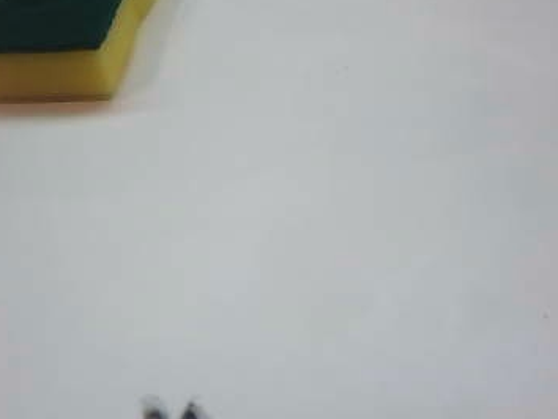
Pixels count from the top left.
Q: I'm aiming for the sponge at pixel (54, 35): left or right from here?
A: left
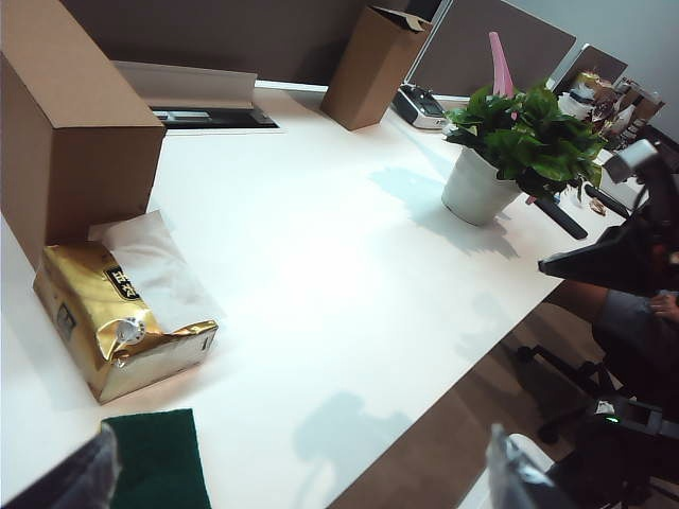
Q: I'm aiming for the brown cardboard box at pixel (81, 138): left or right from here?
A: left
